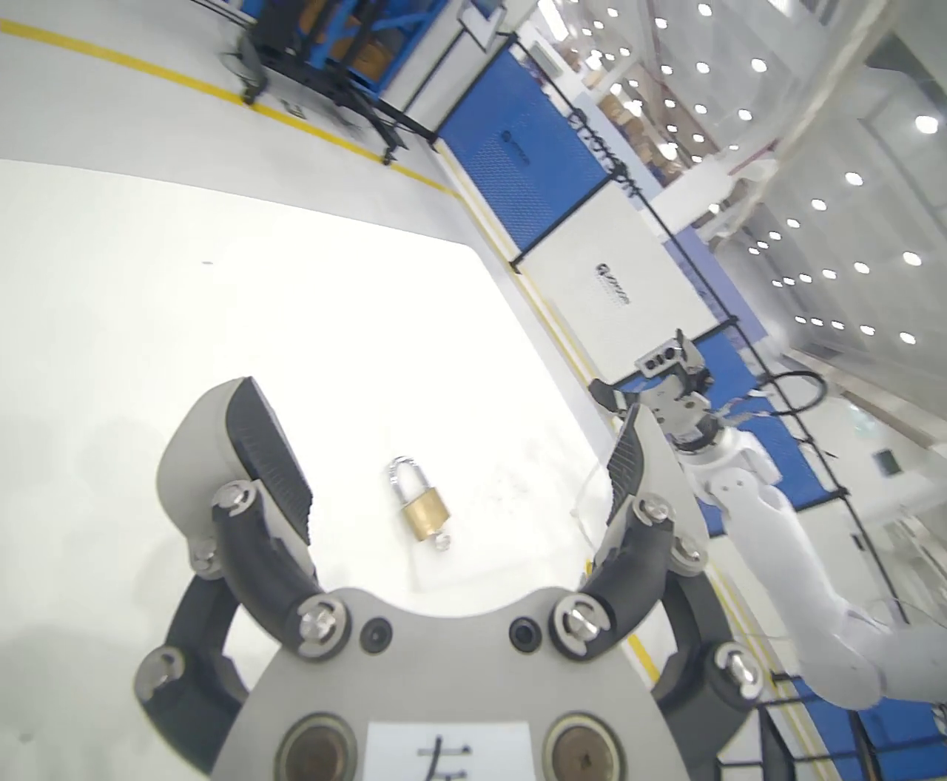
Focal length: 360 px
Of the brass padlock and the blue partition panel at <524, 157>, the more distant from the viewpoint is the blue partition panel.
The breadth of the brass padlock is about 3.9 centimeters.
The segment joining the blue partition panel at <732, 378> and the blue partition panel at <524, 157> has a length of 240.3 centimeters.
